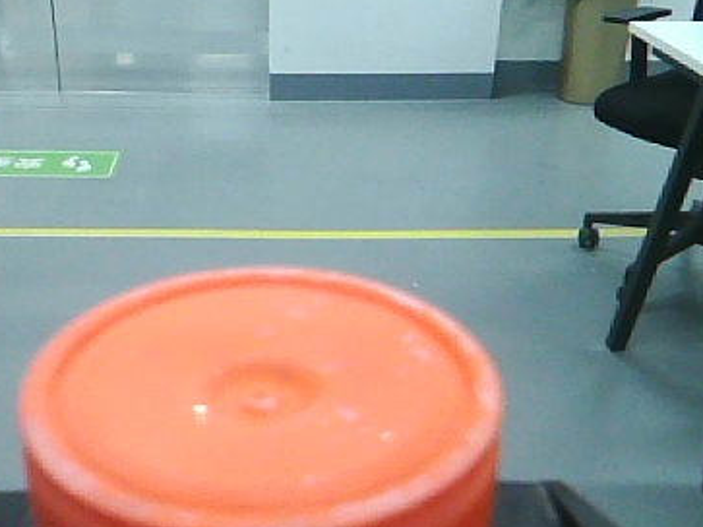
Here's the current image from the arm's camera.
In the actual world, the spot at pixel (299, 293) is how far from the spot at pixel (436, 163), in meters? Roughly 3.40m
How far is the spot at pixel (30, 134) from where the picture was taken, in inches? Roughly 144in
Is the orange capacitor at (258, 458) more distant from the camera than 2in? Yes
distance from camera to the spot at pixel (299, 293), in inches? Roughly 4in
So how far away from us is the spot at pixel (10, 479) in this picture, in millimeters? Roughly 1722mm
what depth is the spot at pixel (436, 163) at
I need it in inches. Roughly 137in
